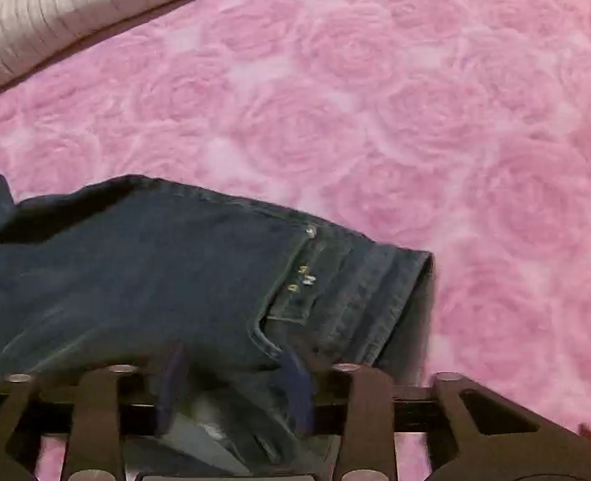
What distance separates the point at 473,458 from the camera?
0.063 meters

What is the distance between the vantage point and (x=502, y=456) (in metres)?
0.063

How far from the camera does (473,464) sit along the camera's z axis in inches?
2.43

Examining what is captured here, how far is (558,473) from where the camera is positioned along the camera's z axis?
57 mm

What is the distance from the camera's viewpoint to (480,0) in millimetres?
475
